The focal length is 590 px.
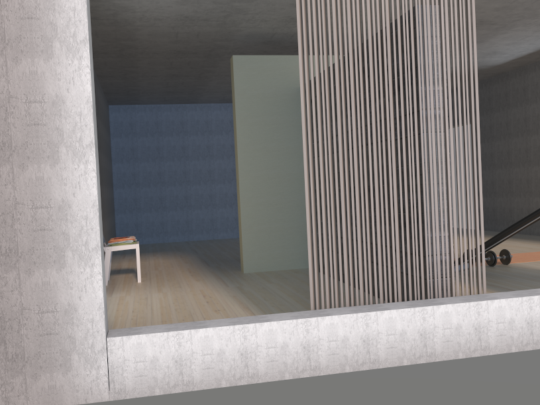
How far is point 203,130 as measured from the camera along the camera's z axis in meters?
11.9

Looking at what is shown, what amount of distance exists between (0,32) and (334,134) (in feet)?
5.80

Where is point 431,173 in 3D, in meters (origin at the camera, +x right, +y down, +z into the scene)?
(0.95, -0.17, 3.45)

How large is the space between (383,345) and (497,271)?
3.30m

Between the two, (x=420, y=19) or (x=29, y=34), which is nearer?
(x=29, y=34)

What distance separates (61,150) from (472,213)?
2331 mm

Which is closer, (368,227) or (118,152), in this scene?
(368,227)

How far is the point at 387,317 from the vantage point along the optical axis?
3.18m

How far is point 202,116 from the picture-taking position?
11938mm

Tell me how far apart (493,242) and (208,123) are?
744 centimetres

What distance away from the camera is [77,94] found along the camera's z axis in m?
2.83

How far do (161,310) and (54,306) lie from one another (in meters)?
2.07

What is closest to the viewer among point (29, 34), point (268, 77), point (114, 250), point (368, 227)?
point (29, 34)

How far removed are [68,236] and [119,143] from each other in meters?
9.10

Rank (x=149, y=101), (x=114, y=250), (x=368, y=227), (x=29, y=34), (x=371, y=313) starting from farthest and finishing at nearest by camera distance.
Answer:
(x=149, y=101), (x=114, y=250), (x=368, y=227), (x=371, y=313), (x=29, y=34)

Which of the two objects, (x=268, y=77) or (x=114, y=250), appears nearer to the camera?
(x=114, y=250)

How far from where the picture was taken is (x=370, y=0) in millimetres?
3385

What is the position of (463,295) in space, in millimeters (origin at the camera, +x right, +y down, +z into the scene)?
(1147, 554, 3471)

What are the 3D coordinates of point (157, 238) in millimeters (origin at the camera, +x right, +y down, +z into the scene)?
(-2253, 730, 11772)

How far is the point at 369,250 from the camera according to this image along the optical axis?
3.37 m

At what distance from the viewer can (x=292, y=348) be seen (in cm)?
307

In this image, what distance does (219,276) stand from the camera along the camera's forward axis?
663cm

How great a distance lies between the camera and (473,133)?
3506mm
